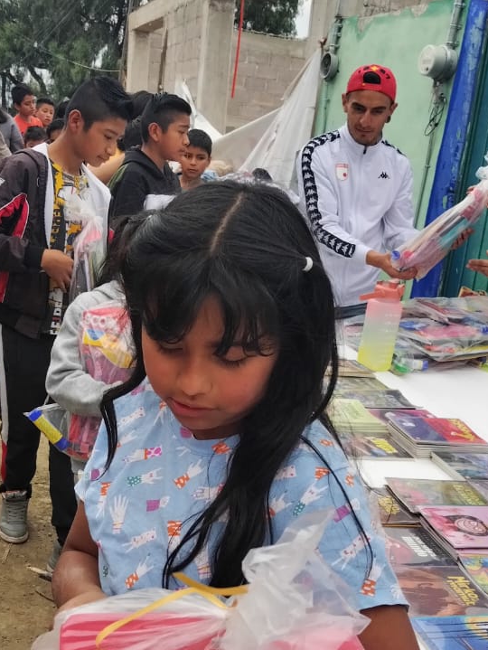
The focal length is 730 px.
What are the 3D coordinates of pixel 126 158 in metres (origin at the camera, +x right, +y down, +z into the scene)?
(-0.51, -0.70, 3.20)

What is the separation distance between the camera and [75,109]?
2596 millimetres

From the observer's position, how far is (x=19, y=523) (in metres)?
3.02

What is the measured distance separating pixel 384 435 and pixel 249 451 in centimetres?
124

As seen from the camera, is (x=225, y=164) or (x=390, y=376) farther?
(x=225, y=164)

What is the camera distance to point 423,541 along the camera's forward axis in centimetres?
150

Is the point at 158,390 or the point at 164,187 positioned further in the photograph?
the point at 164,187

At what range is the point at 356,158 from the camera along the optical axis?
3.26 meters

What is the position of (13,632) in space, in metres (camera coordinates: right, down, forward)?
(-0.83, 1.10, 2.49)

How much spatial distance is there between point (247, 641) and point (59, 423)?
4.90 ft

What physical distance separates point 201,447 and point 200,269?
25 centimetres

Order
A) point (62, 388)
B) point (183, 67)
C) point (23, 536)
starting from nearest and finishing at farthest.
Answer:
point (62, 388) → point (23, 536) → point (183, 67)

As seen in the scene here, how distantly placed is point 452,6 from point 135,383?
16.0ft

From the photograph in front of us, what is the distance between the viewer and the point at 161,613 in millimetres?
676

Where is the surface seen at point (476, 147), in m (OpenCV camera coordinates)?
(1.58, -1.19, 5.23)

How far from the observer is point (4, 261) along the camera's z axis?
2.50 m

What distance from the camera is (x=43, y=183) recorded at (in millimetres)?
2605

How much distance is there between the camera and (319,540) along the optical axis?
707 mm

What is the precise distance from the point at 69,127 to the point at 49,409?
111 cm

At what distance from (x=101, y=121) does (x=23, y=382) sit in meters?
0.98

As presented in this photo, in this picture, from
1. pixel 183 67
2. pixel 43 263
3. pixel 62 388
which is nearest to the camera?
pixel 62 388

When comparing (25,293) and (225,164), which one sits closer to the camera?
(25,293)

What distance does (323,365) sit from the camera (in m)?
0.90
